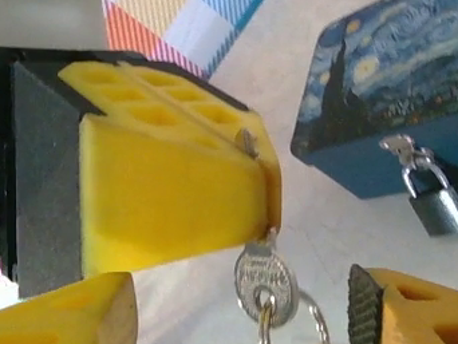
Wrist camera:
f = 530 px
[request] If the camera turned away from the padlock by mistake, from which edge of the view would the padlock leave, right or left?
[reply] right
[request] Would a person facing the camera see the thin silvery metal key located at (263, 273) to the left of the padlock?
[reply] no
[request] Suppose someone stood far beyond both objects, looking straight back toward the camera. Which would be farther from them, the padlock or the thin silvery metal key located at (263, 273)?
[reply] the thin silvery metal key
